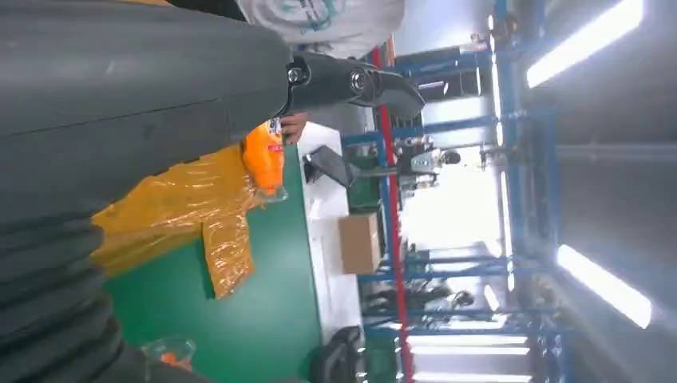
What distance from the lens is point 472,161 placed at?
3.102 metres

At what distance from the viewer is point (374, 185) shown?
2.304 metres

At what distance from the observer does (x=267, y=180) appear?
0.588 metres

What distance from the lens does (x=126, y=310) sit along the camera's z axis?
1.153ft

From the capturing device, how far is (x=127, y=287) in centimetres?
35.6

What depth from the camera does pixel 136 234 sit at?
0.366 metres

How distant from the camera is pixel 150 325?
37.9 cm

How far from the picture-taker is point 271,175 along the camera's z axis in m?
0.587

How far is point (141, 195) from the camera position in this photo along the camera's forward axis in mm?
375
